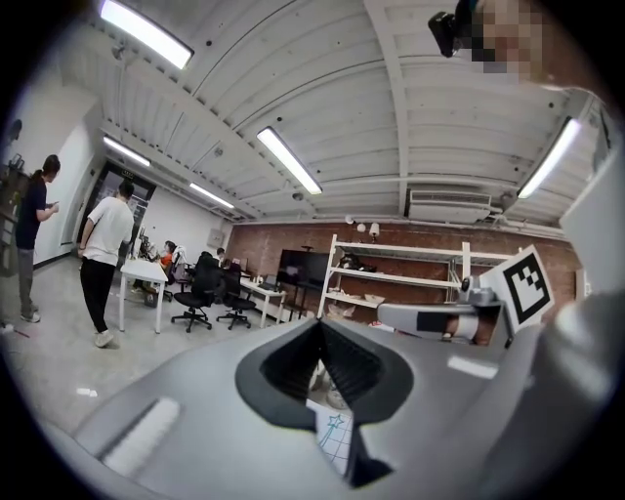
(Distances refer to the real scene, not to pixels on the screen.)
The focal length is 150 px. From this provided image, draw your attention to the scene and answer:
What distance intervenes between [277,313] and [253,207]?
3.027m

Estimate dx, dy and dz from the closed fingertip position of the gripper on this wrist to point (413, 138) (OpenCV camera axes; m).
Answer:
(1.054, -1.239, 1.064)

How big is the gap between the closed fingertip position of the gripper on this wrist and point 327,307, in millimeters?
2634

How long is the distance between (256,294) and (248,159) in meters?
3.028

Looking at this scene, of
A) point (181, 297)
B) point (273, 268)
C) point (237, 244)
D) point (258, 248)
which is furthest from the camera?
point (237, 244)

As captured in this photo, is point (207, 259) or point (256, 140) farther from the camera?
point (207, 259)

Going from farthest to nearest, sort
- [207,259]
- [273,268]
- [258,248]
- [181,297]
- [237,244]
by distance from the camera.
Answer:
[237,244]
[258,248]
[273,268]
[207,259]
[181,297]

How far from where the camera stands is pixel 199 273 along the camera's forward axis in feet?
6.725

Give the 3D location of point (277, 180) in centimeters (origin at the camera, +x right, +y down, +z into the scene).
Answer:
(-63.8, -119.1, 238.0)

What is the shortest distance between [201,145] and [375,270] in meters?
3.430

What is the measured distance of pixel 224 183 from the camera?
9.674ft

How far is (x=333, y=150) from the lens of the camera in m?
1.677

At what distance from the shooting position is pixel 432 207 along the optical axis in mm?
1781

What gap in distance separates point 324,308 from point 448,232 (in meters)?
2.579

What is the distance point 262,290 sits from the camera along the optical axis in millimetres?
2747

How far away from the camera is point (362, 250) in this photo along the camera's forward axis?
2.309 m

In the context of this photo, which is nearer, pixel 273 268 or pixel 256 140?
pixel 256 140

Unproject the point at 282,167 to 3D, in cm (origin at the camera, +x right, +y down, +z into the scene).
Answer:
(-51.8, -132.2, 218.7)

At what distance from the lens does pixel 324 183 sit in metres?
2.371

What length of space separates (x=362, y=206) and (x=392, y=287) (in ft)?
5.442

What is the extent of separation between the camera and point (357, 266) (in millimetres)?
2166

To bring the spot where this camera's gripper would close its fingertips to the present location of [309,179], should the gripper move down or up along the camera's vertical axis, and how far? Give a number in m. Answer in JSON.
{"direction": "up", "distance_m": 0.967}

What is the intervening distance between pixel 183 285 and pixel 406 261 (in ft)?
11.927

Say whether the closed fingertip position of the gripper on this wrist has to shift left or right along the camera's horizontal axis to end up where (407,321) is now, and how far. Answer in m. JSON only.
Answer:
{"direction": "right", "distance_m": 0.086}

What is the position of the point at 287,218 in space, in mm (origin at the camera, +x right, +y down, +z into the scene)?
(-717, -806, 3828)

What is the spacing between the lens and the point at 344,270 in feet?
6.968

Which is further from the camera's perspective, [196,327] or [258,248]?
[258,248]
